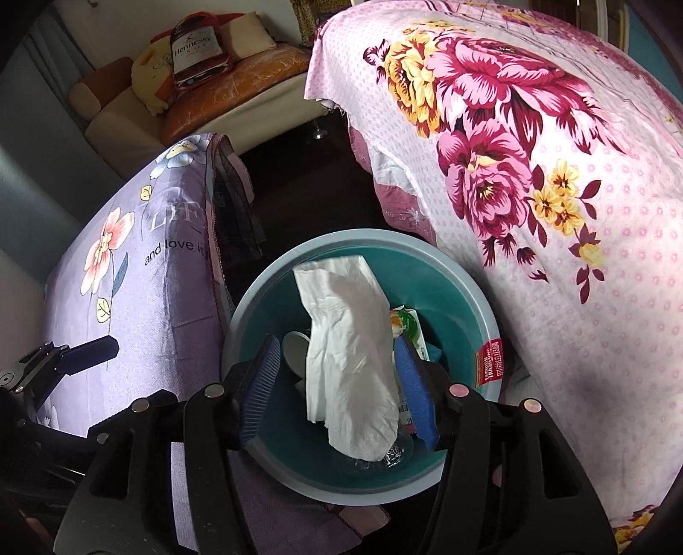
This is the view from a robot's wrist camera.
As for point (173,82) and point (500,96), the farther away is point (173,82).
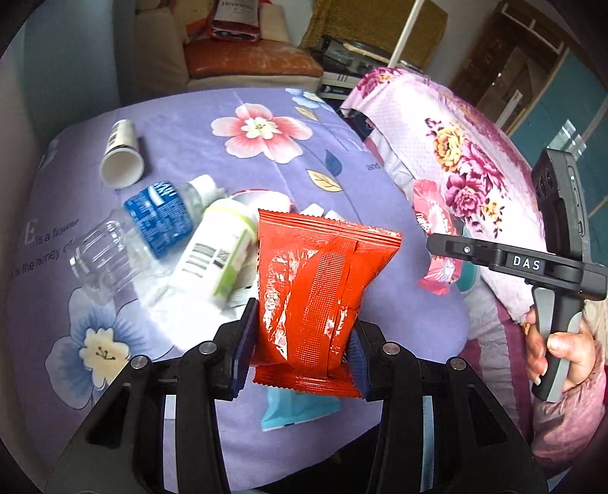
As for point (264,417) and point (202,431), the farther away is point (264,417).
